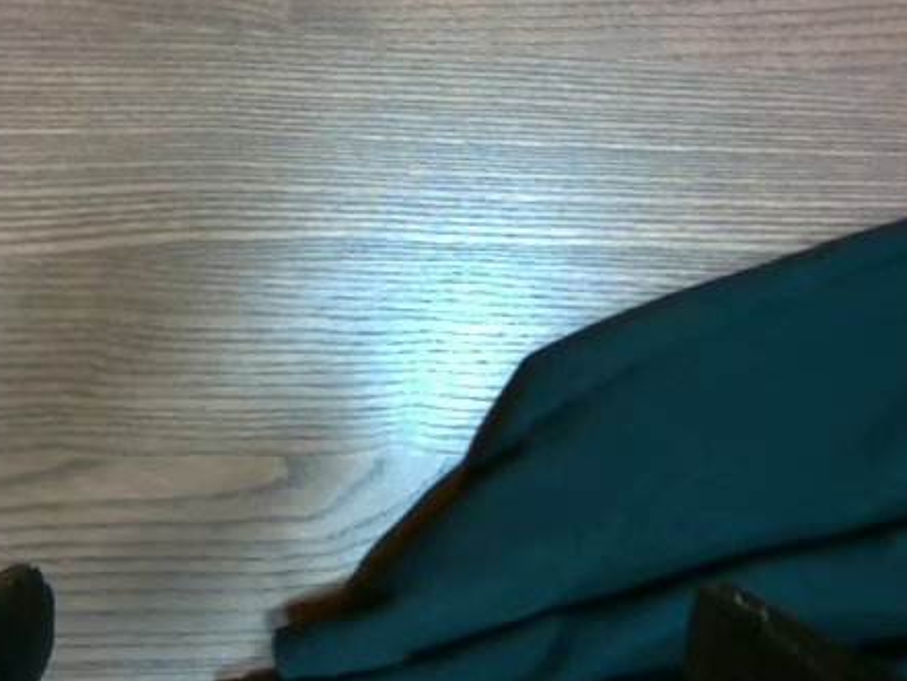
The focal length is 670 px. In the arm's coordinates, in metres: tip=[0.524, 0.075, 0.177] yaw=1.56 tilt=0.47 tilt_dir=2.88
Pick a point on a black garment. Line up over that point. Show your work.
Black garment: at (762, 437)
Going straight down, the gripper lands at: (313, 449)
Error right in the image ≈ 0.200 m
Error up in the image ≈ 0.005 m
Image right, in the arm's axes = (cos(yaw), sin(yaw)) = (cos(1.56), sin(1.56)) = (0.011, 1.000)
Image up, in the arm's axes = (-sin(yaw), cos(yaw)) = (-1.000, 0.011)
Move = error right * image right + error up * image up = 0.200 * (0.011, 1.000) + 0.005 * (-1.000, 0.011) = (-0.003, 0.200) m
Goal = tip + move = (0.524, 0.075) + (-0.003, 0.200) = (0.521, 0.275) m
Distance to move = sqrt((-0.003)^2 + 0.200^2) = 0.200 m
Lined up before moving (within 0.02 m)? 0.200 >= 0.02, so no
